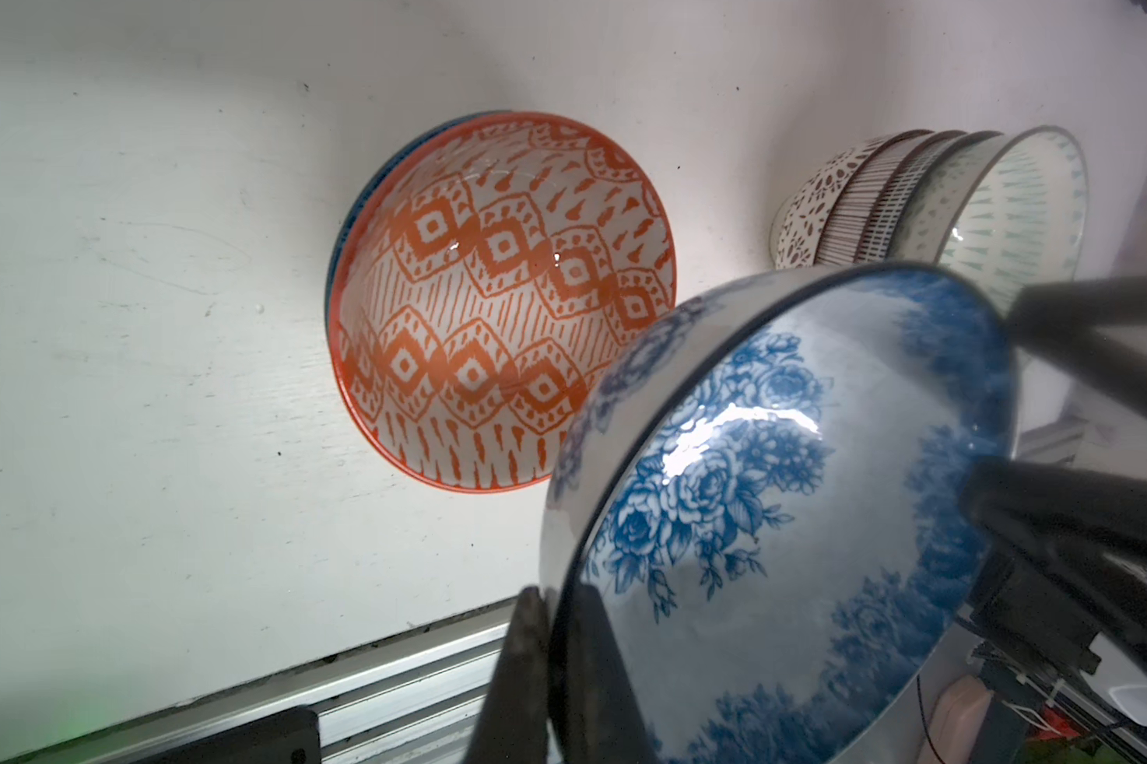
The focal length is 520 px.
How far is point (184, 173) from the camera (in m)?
0.17
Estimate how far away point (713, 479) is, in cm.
15.0
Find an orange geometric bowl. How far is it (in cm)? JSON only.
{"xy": [503, 265], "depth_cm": 21.2}
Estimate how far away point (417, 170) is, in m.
0.14
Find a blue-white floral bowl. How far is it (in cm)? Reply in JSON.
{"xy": [778, 437], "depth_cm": 15.0}
